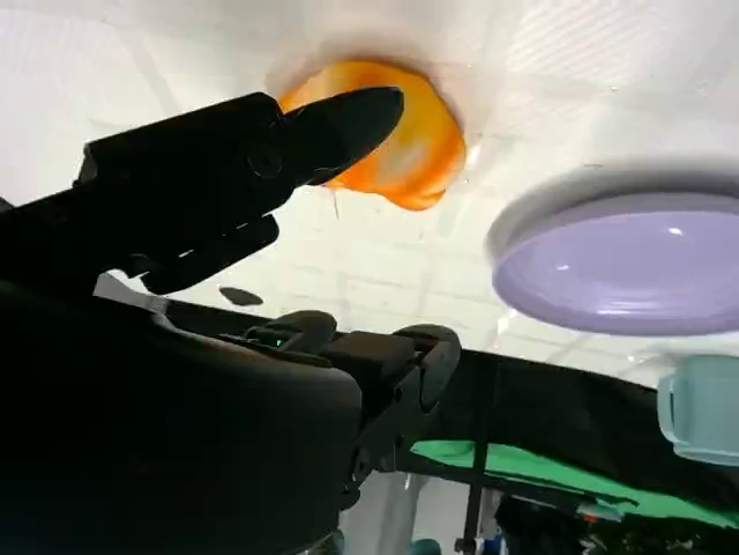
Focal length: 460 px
From where the picture was taken, the surface at (312, 46) is about 20.2 cm away.
Comparing the surface at (603, 471) and the surface at (635, 38), the smaller distance from the camera belongs to the surface at (635, 38).
Of the two, the surface at (719, 214) and the surface at (494, 30), the farther is the surface at (719, 214).
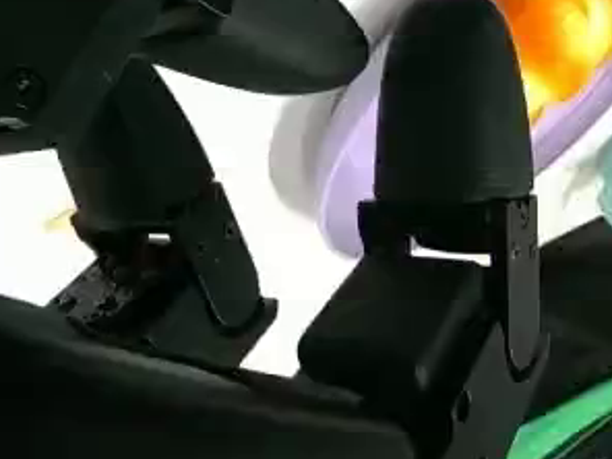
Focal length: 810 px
From where the picture was taken, the surface at (571, 133) is about 42.1 cm away.
Comparing the surface at (292, 304) and the surface at (600, 387), the smaller distance from the camera belongs to the surface at (292, 304).
Of the two, the surface at (257, 232) and the surface at (567, 201), the farther is the surface at (567, 201).
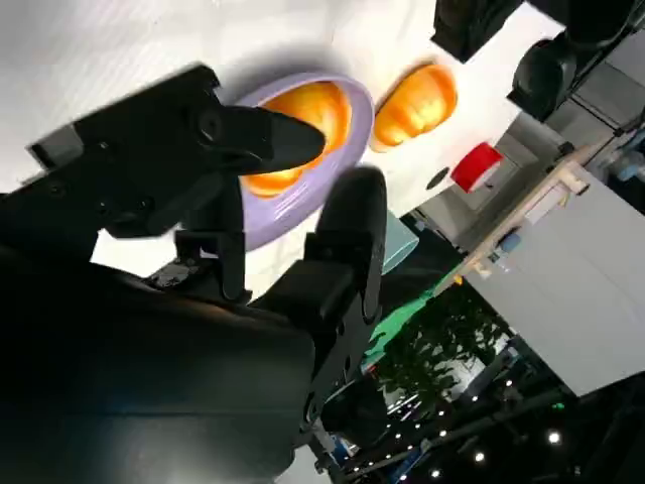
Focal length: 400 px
From where the picture was taken, the surface at (462, 297) is about 351.8 cm away.
Comparing the surface at (525, 281) and the surface at (30, 66), the smaller distance from the camera belongs to the surface at (30, 66).
Of the two, the surface at (624, 336) and the surface at (430, 230), the farther is the surface at (624, 336).
